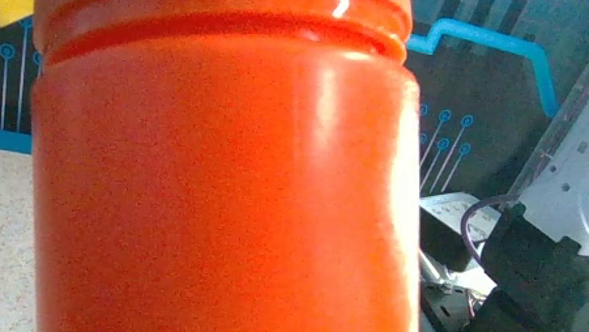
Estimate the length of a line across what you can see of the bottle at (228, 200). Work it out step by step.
Actual size ≈ 4.6 cm
Endpoints: (34, 201), (417, 200)
Apparent size = sqrt((417 - 34)^2 + (201 - 200)^2) = 383 px
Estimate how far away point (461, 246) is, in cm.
57.0
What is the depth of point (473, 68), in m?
0.652
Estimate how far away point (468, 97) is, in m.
0.672
